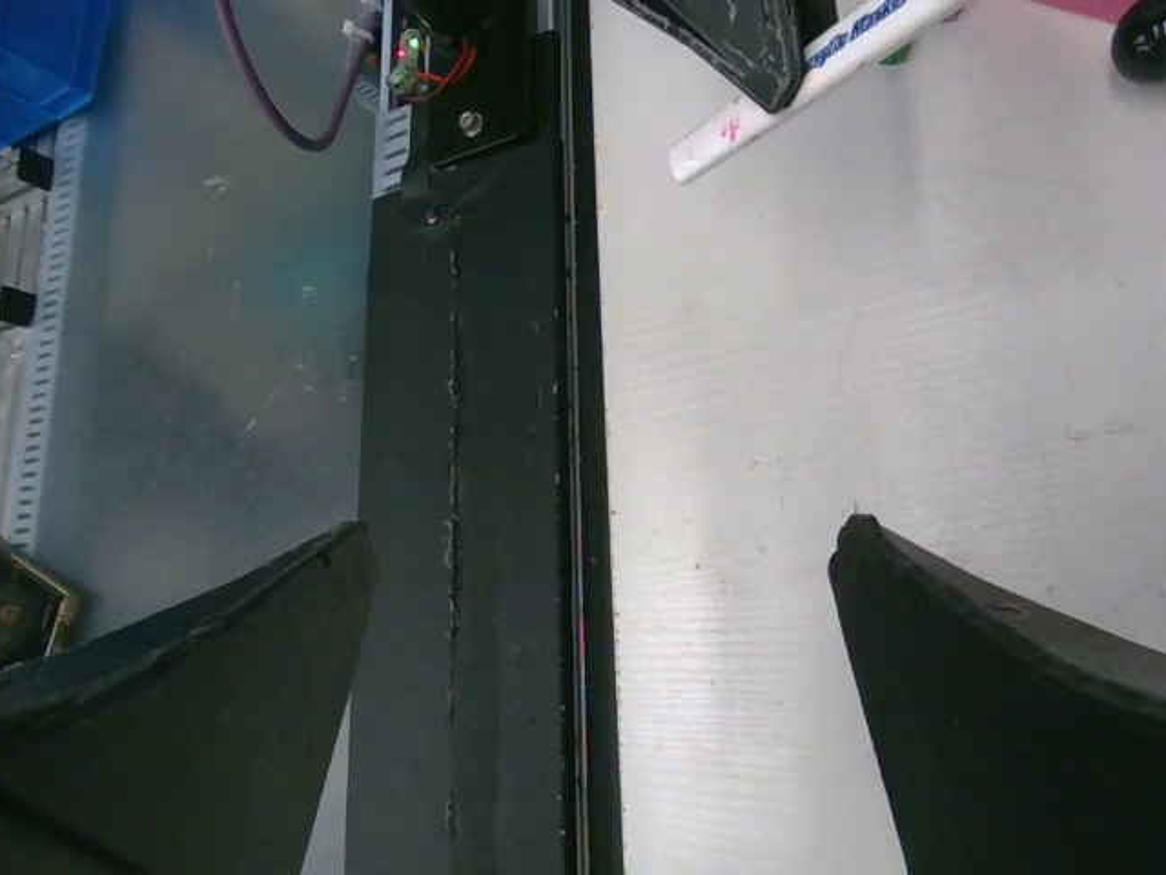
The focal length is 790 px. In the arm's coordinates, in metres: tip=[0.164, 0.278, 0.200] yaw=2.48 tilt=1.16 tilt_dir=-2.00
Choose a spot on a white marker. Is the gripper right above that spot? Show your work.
White marker: at (857, 44)
Spot straight below the gripper: (830, 579)
Gap right in the image ≈ 0.049 m
Gap up in the image ≈ 0.112 m
Image right, in the arm's axes = (cos(yaw), sin(yaw)) = (cos(2.48), sin(2.48)) = (-0.789, 0.614)
Image up, in the arm's axes = (-sin(yaw), cos(yaw)) = (-0.614, -0.789)
Move = gap right × image right + gap up × image up = 0.049 × (-0.789, 0.614) + 0.112 × (-0.614, -0.789) = (-0.107, -0.058) m
New position = tip + move = (0.164, 0.278) + (-0.107, -0.058) = (0.057, 0.220) m
Distance to move = √((-0.107)² + (-0.058)²) = 0.122 m
Lined up (within 0.02 m)? 0.122 ≥ 0.02, so no
